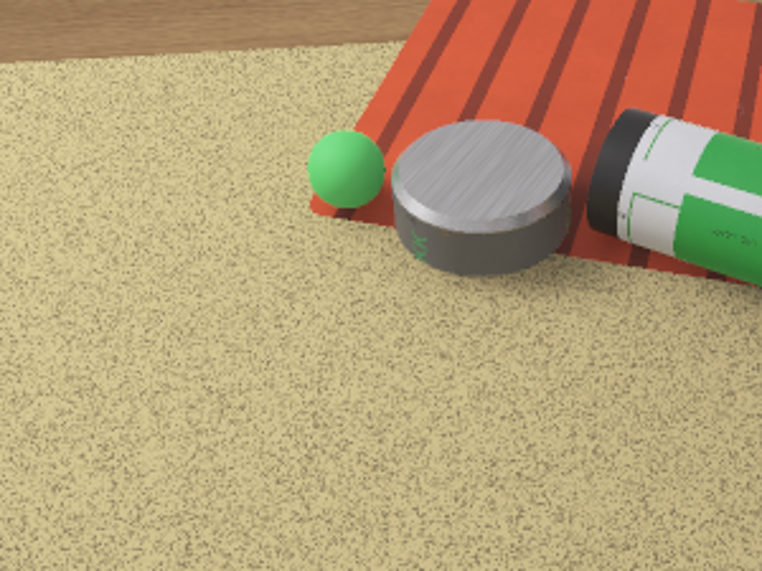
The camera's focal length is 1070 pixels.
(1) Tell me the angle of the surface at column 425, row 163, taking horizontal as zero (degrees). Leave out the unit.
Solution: 0
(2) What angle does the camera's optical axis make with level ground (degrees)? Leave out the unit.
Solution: 43
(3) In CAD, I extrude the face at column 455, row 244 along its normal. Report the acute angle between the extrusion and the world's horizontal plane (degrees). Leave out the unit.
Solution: 0
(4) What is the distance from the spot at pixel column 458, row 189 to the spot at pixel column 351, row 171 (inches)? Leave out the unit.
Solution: 2.2
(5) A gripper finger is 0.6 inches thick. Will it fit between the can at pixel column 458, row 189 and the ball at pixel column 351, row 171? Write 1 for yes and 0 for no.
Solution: 0
